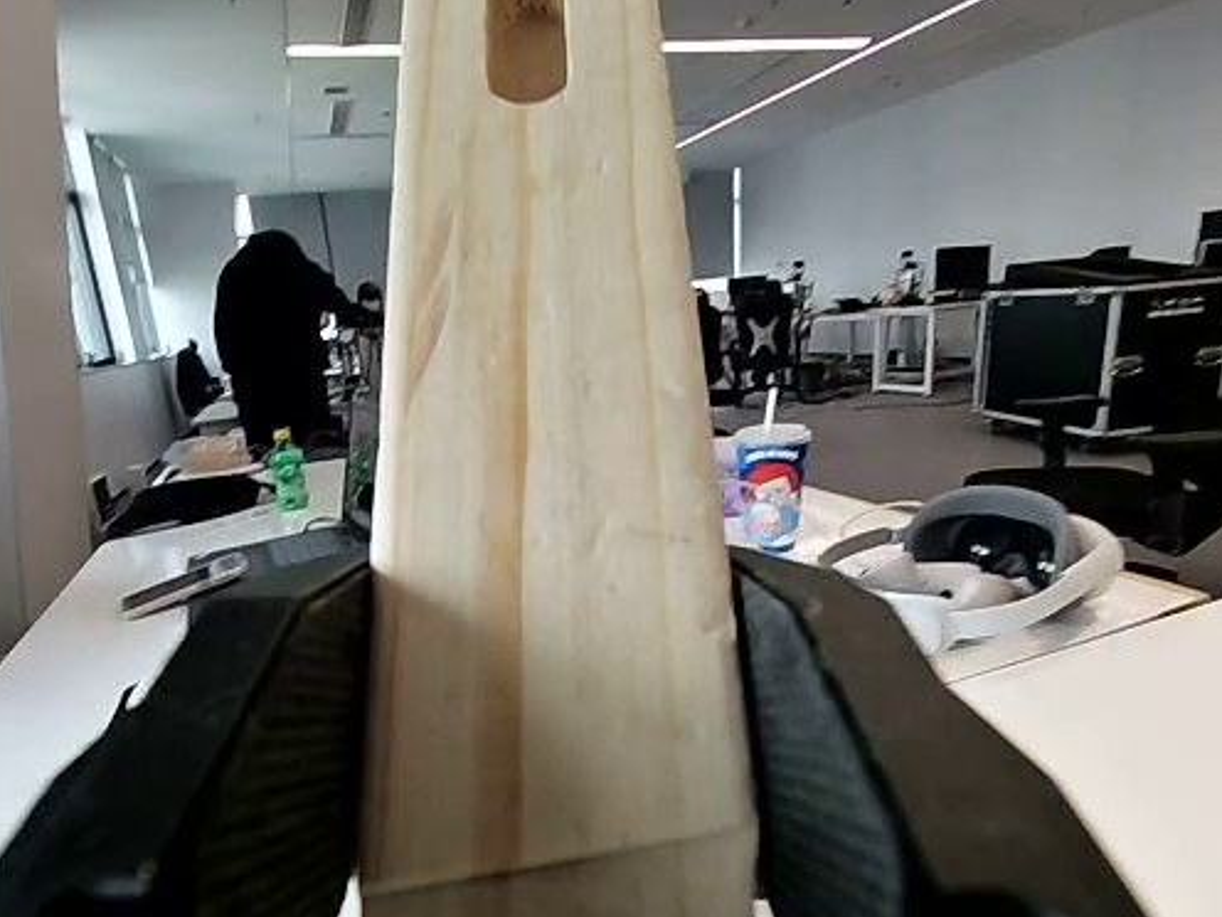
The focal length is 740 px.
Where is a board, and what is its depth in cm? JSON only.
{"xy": [562, 831], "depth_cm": 7.5}
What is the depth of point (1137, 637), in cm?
64.3
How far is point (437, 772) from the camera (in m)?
0.08
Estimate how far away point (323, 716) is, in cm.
7.2
